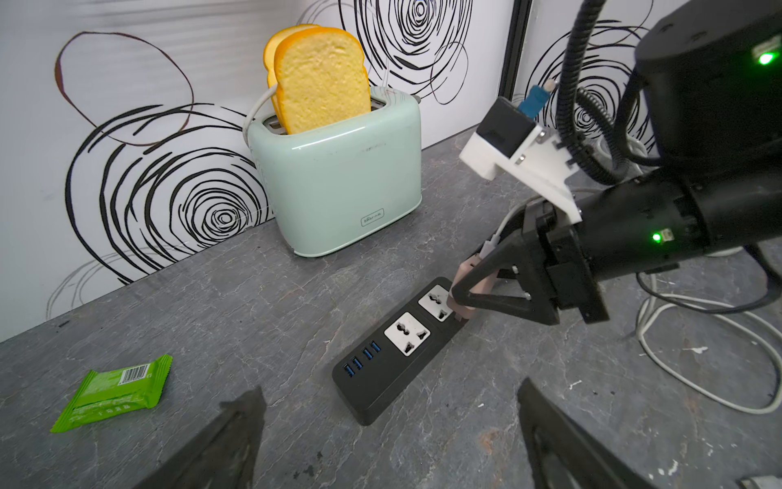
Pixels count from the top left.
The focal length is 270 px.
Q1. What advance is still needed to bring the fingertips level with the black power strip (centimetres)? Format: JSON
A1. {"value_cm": 12.4}

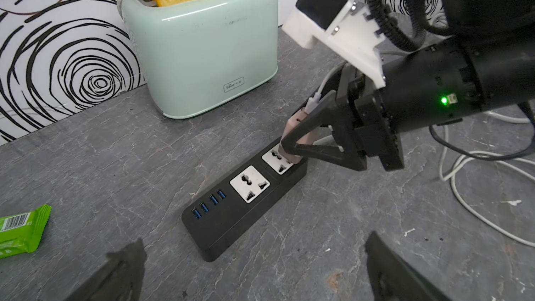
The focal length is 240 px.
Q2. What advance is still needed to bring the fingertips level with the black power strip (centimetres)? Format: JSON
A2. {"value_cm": 13.1}

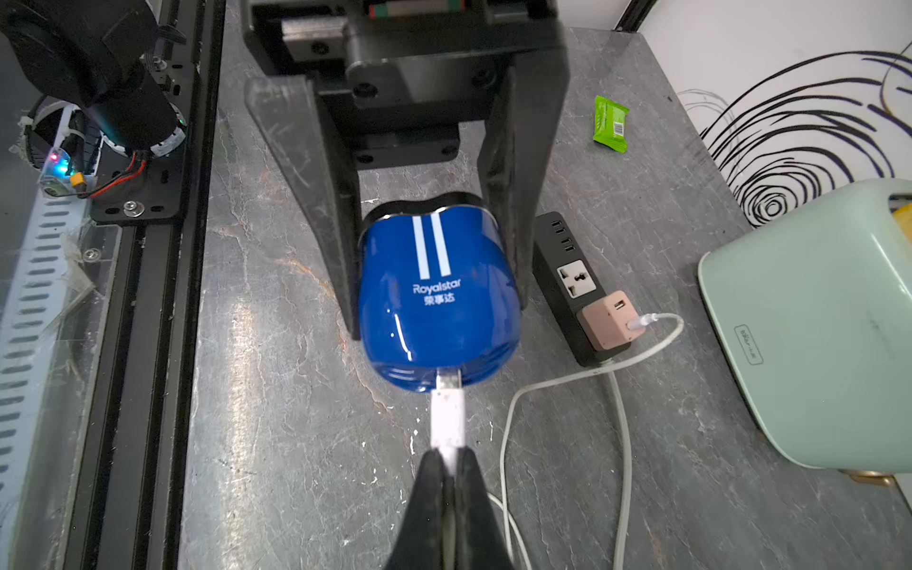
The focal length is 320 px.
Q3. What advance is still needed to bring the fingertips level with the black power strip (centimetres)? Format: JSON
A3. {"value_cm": 23.9}

